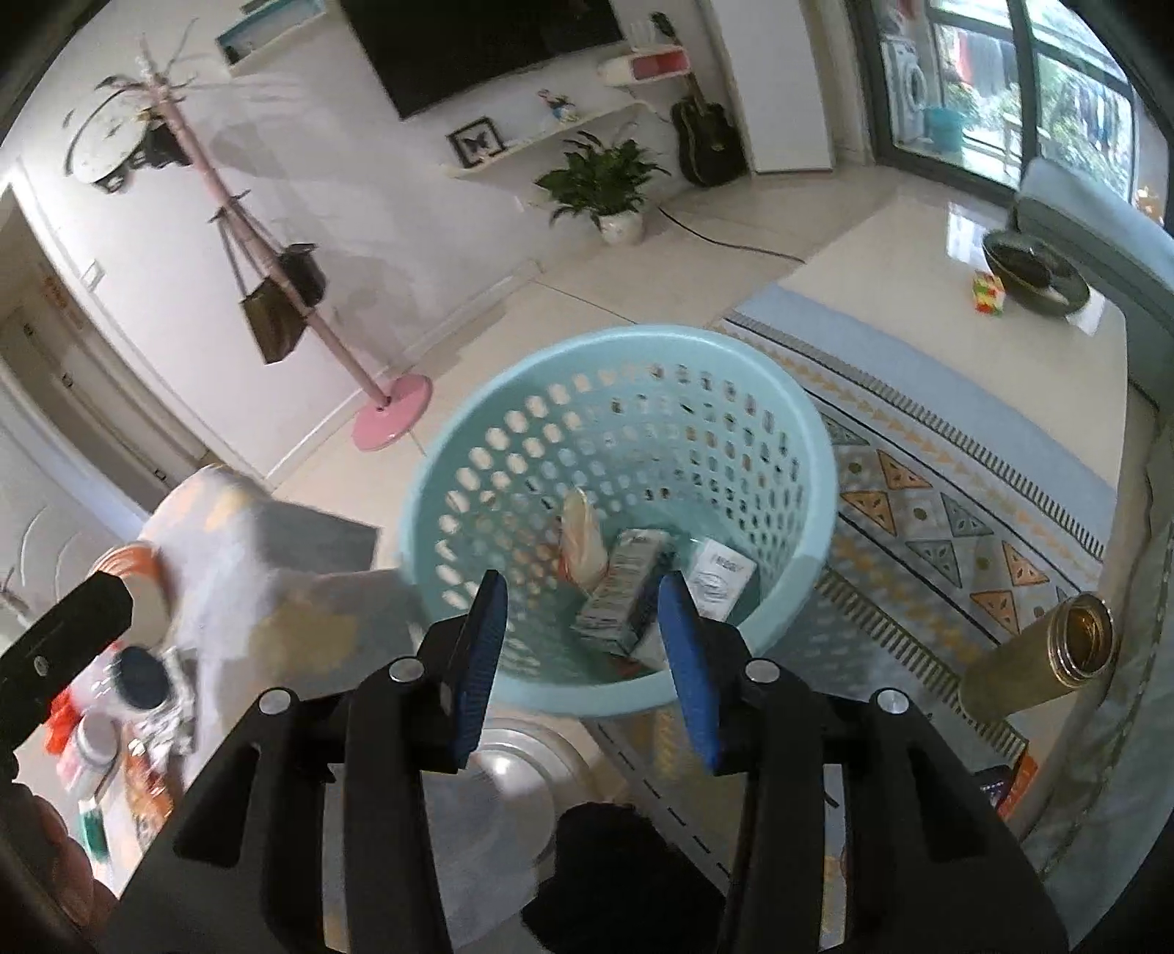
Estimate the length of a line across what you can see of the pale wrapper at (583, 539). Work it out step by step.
Physical size ~ 9.4 cm
Endpoints: (583, 492), (583, 591)
Size in pixels = 591 - 492 = 99 px
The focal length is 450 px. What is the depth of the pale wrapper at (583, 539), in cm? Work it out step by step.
Depth = focal length * physical size / size in pixels = 450 * 9.4 / 99 = 42.7 cm
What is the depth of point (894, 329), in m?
0.56
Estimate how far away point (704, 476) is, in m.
0.41
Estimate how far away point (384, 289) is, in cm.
152.6
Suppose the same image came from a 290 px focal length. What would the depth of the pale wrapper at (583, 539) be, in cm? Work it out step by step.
Depth = focal length * physical size / size in pixels = 290 * 9.4 / 99 = 27.5 cm
